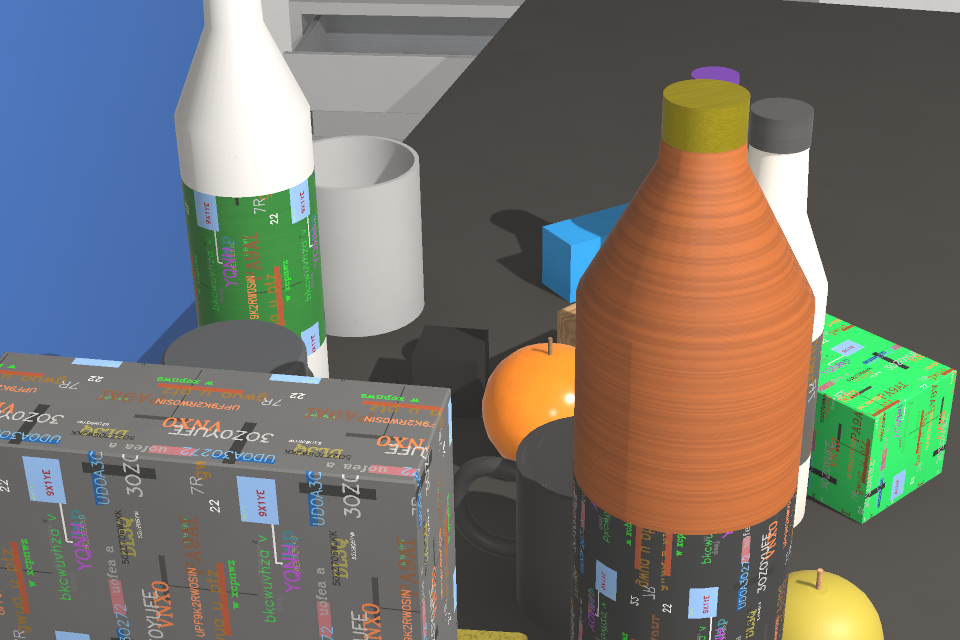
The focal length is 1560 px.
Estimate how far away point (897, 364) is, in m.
0.854
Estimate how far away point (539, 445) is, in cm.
77.7
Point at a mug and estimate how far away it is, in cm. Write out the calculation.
Pixel: (369, 234)
Edges: (364, 136), (378, 334)
Apparent size = √((378 - 364)² + (334 - 136)²) = 198 px
True size ≈ 13.6 cm
Distance from the camera = focal length × true size / apparent size = 1560 × 13.6 / 198 = 107.2 cm
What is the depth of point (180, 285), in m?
1.742
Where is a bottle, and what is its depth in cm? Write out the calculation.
Pixel: (689, 394)
Edges: (575, 358), (809, 362)
Apparent size = √((809 - 575)² + (362 - 358)²) = 234 px
True size ≈ 8.5 cm
Distance from the camera = focal length × true size / apparent size = 1560 × 8.5 / 234 = 56.7 cm
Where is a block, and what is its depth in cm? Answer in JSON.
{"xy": [454, 365], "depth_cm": 92.2}
